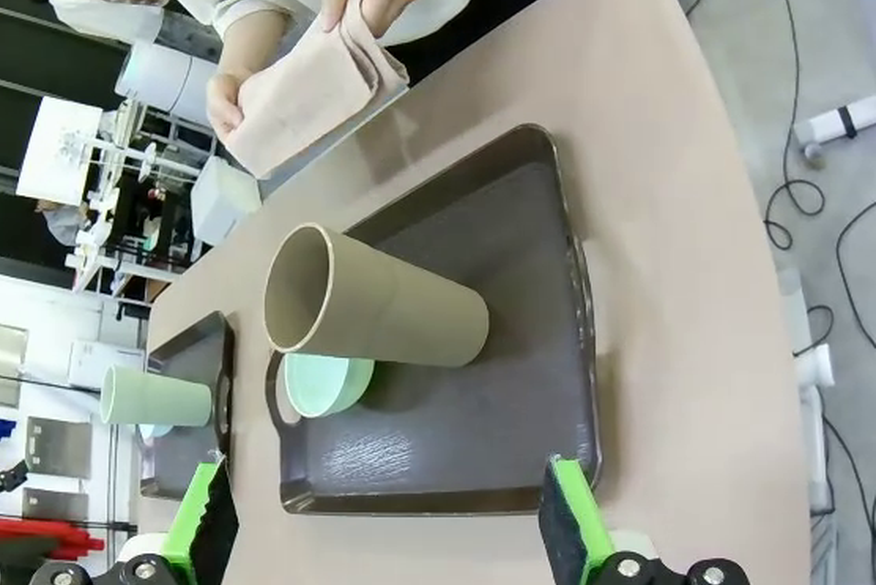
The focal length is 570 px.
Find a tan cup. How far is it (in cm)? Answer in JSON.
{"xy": [345, 298], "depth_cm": 34.1}
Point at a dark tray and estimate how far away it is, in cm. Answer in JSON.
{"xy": [437, 440], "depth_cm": 46.5}
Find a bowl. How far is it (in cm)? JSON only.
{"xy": [325, 385], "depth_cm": 53.3}
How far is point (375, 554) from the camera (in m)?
0.504
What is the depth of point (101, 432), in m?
4.036
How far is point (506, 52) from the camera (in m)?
0.481
